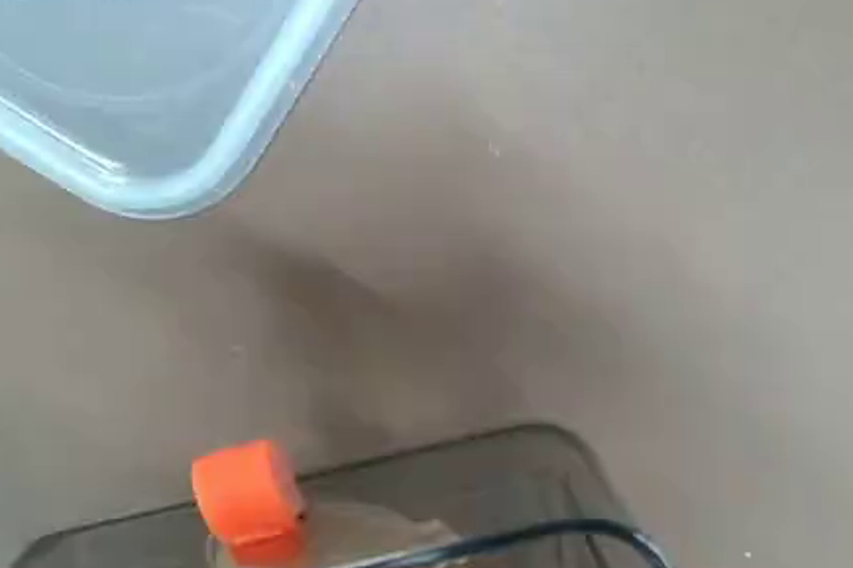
Query: depth of the orange knob
Result: 13.5 cm
Query: How wide should I open the fingers to get around the orange knob?
Result: 1.7 cm
